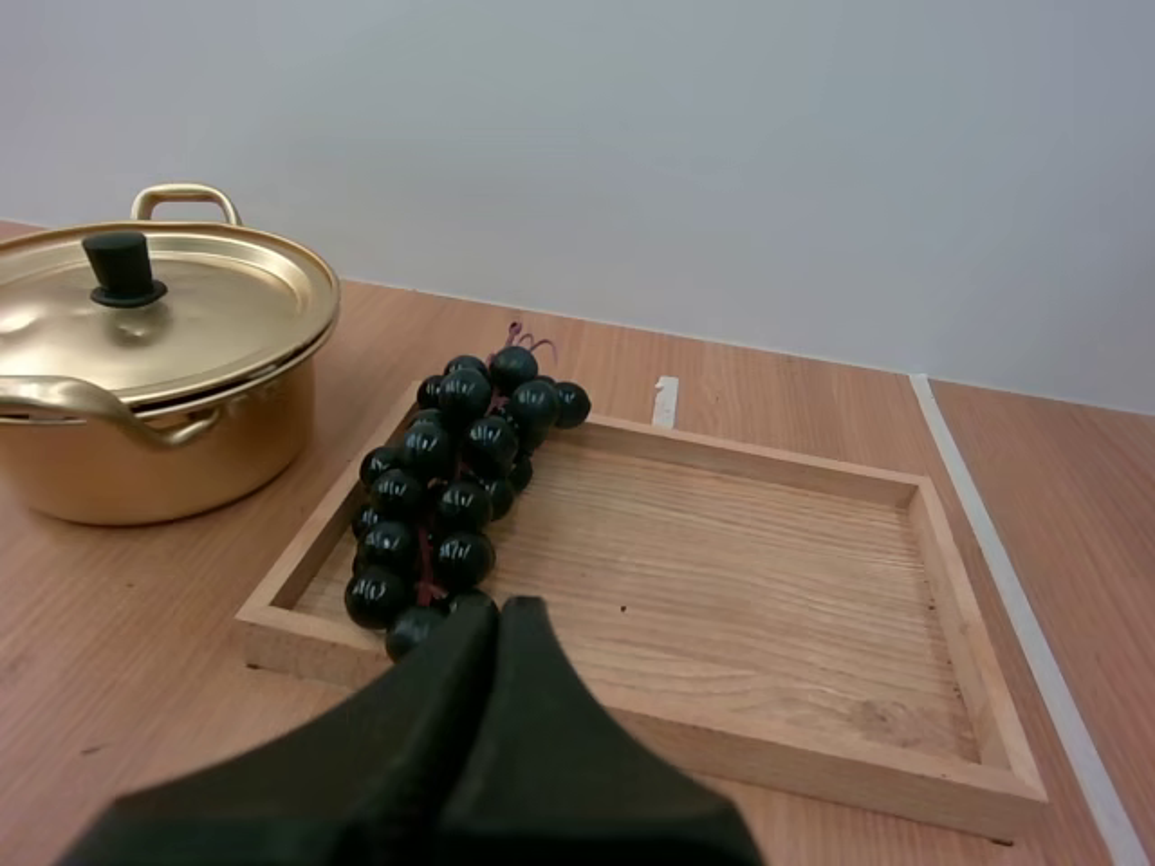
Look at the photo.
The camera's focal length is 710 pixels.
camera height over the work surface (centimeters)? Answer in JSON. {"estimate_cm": 22.1}
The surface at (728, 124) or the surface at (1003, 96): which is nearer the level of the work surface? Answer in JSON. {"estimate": "surface at (728, 124)"}
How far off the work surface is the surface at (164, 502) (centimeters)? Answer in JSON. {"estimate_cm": 1.7}
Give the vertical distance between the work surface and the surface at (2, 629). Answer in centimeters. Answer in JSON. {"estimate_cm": 0.0}
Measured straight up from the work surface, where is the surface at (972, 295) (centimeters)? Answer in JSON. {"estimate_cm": 6.1}
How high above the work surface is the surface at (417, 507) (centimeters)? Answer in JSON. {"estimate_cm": 4.7}
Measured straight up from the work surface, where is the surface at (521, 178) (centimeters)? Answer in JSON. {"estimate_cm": 9.0}
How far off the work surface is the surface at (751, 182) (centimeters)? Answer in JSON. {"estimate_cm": 10.8}
